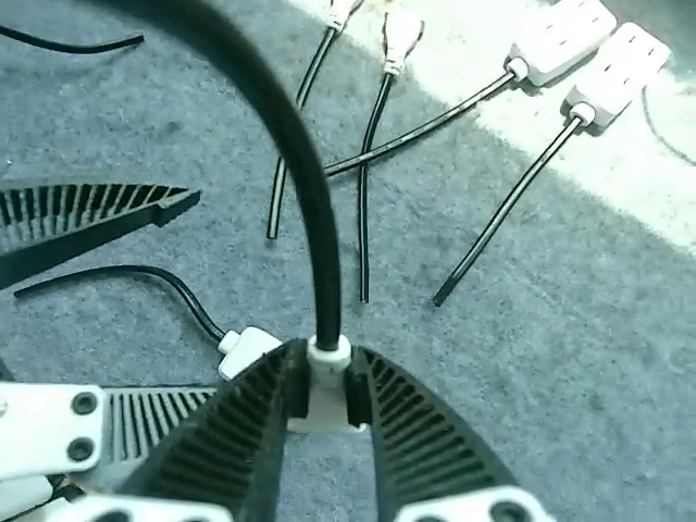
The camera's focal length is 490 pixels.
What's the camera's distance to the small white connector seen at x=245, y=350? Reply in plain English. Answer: The small white connector seen at x=245, y=350 lies at roughly 23.6 cm from the camera.
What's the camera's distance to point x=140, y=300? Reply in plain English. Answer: Point x=140, y=300 lies at roughly 26.0 cm from the camera.
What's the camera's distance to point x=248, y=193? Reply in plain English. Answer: Point x=248, y=193 lies at roughly 26.8 cm from the camera.
